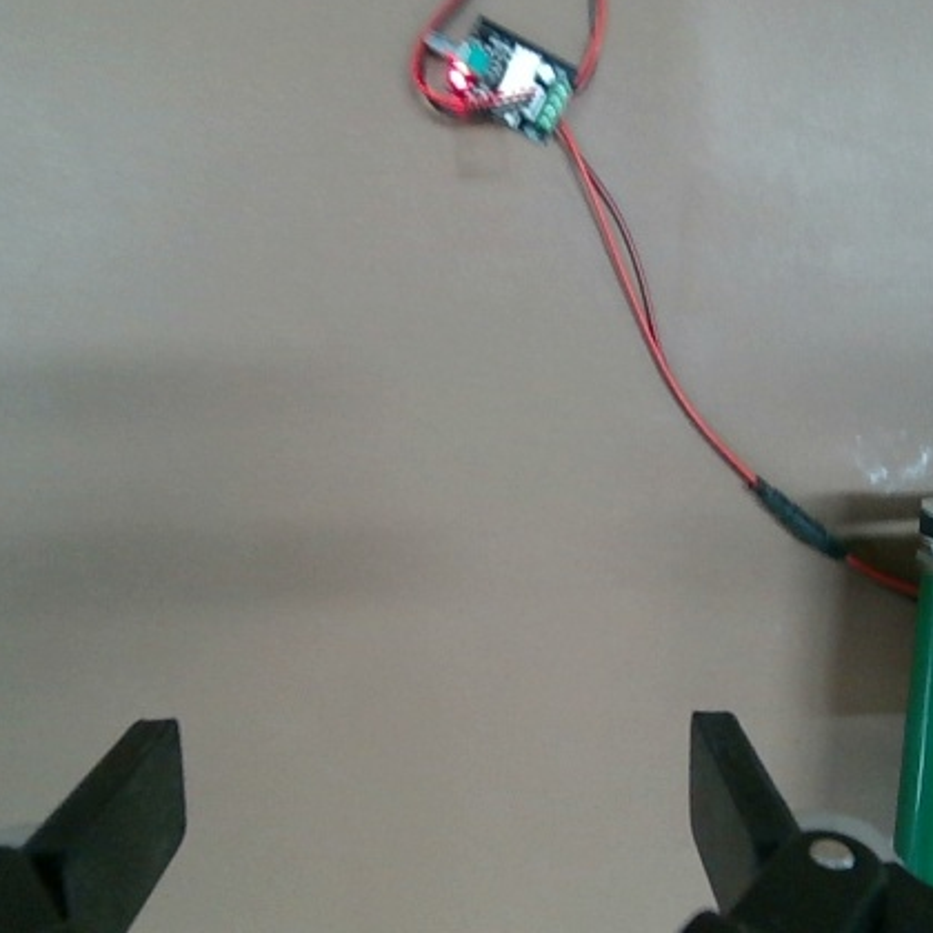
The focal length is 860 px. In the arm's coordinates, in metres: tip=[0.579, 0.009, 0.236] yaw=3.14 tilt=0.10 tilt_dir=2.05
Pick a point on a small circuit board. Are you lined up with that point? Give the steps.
Small circuit board: at (516, 78)
Going straight down, the gripper lands at: (450, 454)
Gap right in the picture ~ 0.034 m
Gap up in the picture ~ 0.165 m
Picture right, in the arm's axes = (cos(yaw), sin(yaw)) = (cos(3.14), sin(3.14)) = (-1.000, 0.002)
Picture up, in the arm's axes = (-sin(yaw), cos(yaw)) = (-0.002, -1.000)
Move = gap right * picture right + gap up * picture up = 0.034 * (-1.000, 0.002) + 0.165 * (-0.002, -1.000) = (-0.034, -0.165) m
New position = tip + move = (0.579, 0.009) + (-0.034, -0.165) = (0.545, -0.156) m
Distance to move = sqrt((-0.034)**2 + (-0.165)**2) = 0.168 m
Lined up (within 0.02 m)? 0.168 >= 0.02, so no
